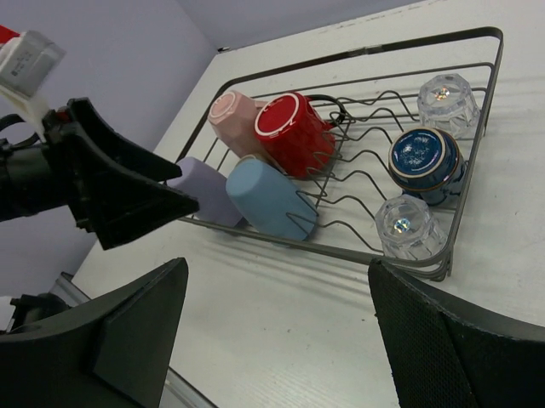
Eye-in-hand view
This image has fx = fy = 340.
At a 0.042 m opening, is the cup seen at (271, 203) narrow enough for the gripper fingers? Yes or no?
no
Estimate the width of the red mug seen at (290, 129): is it below 0.08 m? Yes or no?
no
which direction does the lavender tumbler seen at (199, 182) need to be dragged to reach the red mug seen at (290, 129), right or left?
right
Which way along the image's horizontal axis does the lavender tumbler seen at (199, 182) need to go to meet the dish rack seen at (349, 190)? Reply with left or right.
right
How should the cup seen at (271, 203) be displaced, using the camera's left/right, up/down and forward/back directions, so that it sits where the lavender tumbler seen at (199, 182) is? Roughly is fine.
left by 0.10 m, then up by 0.03 m, then forward by 0.08 m
With respect to the cup seen at (271, 203), does the red mug seen at (290, 129) appear down or up in the frame?
up
